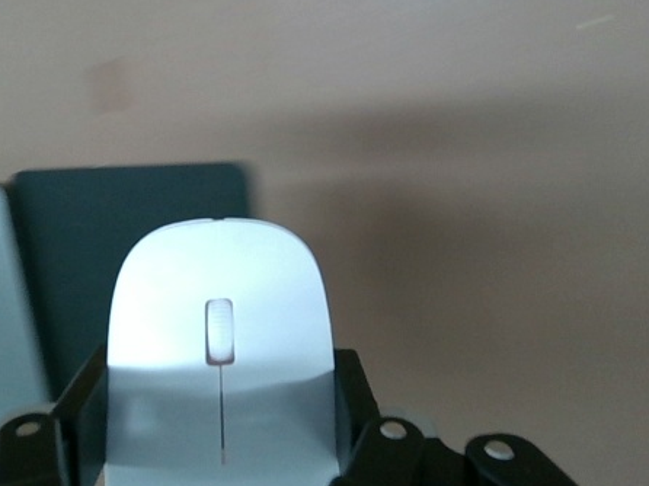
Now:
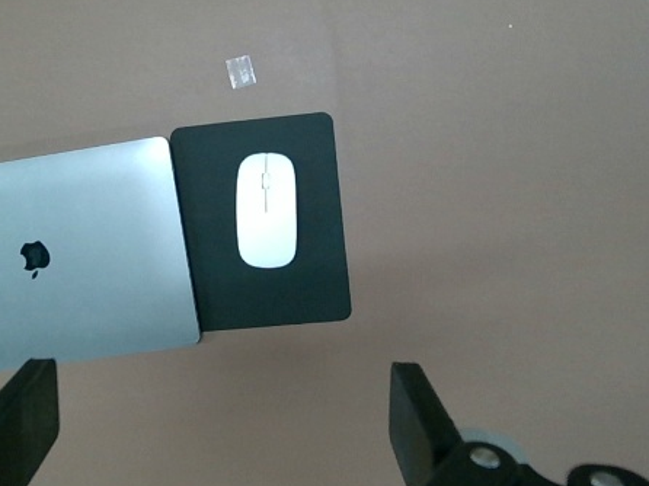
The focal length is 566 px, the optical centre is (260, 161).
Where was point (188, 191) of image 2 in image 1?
[38, 265]
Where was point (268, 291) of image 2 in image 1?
hidden
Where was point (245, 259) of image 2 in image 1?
hidden
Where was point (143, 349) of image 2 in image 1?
out of view
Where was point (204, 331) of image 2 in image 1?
hidden
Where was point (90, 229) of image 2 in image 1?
out of view
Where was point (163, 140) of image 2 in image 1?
out of view
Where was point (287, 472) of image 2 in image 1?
out of view
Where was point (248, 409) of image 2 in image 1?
out of view
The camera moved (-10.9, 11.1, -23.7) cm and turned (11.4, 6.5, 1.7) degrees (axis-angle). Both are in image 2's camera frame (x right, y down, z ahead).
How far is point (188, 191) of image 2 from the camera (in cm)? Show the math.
In image 1: (38, 265)
Lens distortion: small
With the camera's turn undone = (38, 265) rotated by (-11.4, -6.5, -1.7) degrees = (-52, 406)
Disparity in x = -52 - 188 = -240 px
Pixels from centre = -52 - 260 = -312 px
Depth = (focal length * move right - pixels from centre * move ahead) / disparity = (566 * (-10.9) - (-312) * (-23.7)) / (-240) = (-6169.4 - 7394.4) / (-240) = -13563.8 / (-240) = 56.5 cm
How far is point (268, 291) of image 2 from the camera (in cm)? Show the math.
In image 1: hidden, so can't triangulate
Estimated depth ≈ 56.5 cm
